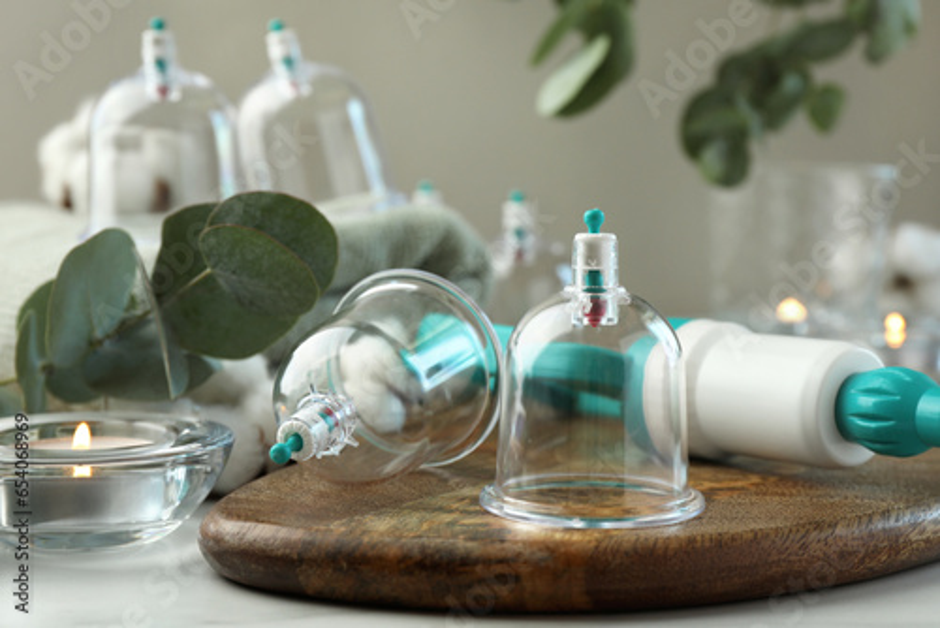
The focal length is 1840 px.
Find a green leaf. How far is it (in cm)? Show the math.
Position in the image: (241, 271)
Edges: (164, 318), (328, 222)
Size in the image = sqrt((328 - 164)**2 + (318 - 222)**2) = 190 px
Actual size ~ 5.4 cm
Distance = focal length * actual size / size in the image = 1840 * 5.4 / 190 = 52.3 cm
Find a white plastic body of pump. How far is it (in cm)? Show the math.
Position in the image: (762, 393)
Edges: (647, 371), (873, 454)
Size in the image = sqrt((873 - 647)**2 + (454 - 371)**2) = 241 px
Actual size ~ 6.7 cm
Distance = focal length * actual size / size in the image = 1840 * 6.7 / 241 = 51.2 cm
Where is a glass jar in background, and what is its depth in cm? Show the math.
Position in the image: (803, 249)
Edges: (711, 307), (897, 188)
Size in the image = sqrt((897 - 711)**2 + (307 - 188)**2) = 221 px
Actual size ~ 10.7 cm
Distance = focal length * actual size / size in the image = 1840 * 10.7 / 221 = 89.1 cm
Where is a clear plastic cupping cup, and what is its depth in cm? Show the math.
Position in the image: (595, 407)
Edges: (591, 527), (595, 211)
Size in the image = sqrt((595 - 591)**2 + (527 - 211)**2) = 316 px
Actual size ~ 8.4 cm
Distance = focal length * actual size / size in the image = 1840 * 8.4 / 316 = 48.9 cm
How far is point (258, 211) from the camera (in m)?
0.517
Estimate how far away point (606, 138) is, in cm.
105.6
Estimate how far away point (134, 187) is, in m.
0.698
